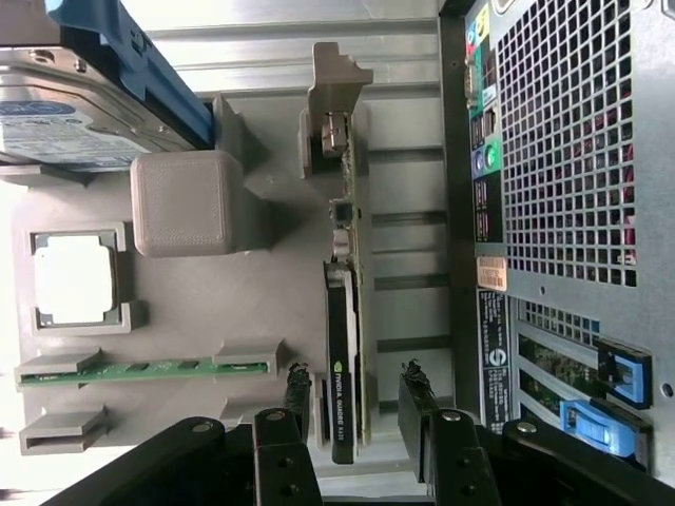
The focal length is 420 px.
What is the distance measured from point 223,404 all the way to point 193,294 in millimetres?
70

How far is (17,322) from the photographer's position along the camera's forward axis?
0.822ft

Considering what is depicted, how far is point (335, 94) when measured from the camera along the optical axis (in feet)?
0.472

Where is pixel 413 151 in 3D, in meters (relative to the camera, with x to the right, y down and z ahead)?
(0.048, -0.067, 0.259)

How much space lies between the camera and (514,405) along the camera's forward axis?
24.6cm

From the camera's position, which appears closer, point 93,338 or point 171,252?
point 171,252

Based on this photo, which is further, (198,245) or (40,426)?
(40,426)

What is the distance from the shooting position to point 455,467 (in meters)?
0.082

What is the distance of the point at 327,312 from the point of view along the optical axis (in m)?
0.181

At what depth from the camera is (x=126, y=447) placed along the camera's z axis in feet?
0.846

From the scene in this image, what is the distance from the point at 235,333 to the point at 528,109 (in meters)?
0.198

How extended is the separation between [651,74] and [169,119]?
0.160 meters

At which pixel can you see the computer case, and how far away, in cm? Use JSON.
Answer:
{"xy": [559, 159], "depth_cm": 15.9}

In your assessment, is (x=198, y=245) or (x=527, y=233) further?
(x=527, y=233)

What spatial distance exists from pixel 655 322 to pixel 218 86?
0.246 meters

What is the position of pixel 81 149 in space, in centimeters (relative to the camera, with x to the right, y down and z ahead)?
(-11.6, -5.0, 18.8)

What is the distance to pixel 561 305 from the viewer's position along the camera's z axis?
6.25 inches

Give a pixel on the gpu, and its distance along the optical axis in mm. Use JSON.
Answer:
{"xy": [342, 406], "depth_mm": 183}

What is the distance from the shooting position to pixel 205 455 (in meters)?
0.092
